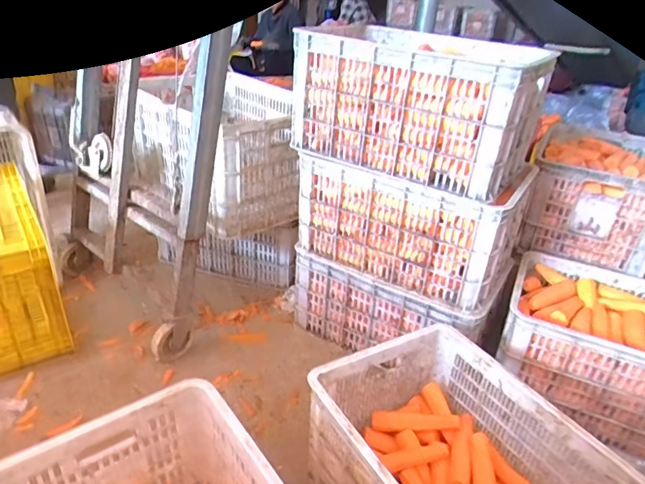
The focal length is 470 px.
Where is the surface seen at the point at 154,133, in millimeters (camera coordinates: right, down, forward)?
(-498, -321, 1399)

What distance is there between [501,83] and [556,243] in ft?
2.113

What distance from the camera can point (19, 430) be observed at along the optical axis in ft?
3.403

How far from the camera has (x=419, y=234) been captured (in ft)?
3.498

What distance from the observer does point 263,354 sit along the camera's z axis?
4.322 ft

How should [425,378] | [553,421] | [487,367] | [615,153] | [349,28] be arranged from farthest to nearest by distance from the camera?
[615,153] → [349,28] → [425,378] → [487,367] → [553,421]

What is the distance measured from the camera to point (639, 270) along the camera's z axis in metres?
1.205

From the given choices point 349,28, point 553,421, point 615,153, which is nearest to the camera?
point 553,421

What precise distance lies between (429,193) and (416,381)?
1.351 ft

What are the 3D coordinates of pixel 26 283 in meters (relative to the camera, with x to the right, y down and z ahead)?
(-0.681, 0.096, 1.085)

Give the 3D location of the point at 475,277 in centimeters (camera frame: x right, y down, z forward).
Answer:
(33.6, 7.8, 103.3)

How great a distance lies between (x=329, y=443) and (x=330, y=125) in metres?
0.671

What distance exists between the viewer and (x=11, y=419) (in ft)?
3.474

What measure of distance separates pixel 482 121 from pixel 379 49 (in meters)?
0.252

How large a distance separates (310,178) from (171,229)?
365 millimetres

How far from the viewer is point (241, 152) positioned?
46.67 inches

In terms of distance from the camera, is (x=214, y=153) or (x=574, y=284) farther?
(x=574, y=284)

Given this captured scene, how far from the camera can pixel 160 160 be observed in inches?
55.28

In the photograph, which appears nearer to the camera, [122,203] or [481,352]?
[481,352]

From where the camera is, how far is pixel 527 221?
1.302 metres

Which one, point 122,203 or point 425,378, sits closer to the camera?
point 425,378

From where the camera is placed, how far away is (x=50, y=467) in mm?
722

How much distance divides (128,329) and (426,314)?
2.861 ft
